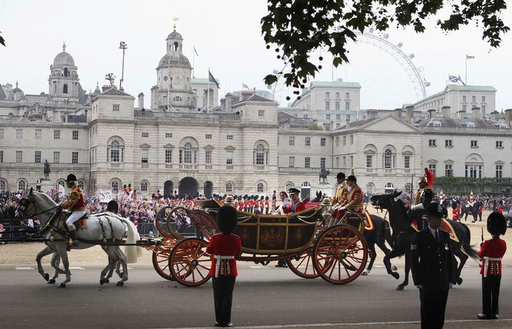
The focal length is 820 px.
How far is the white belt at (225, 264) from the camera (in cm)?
1118.0
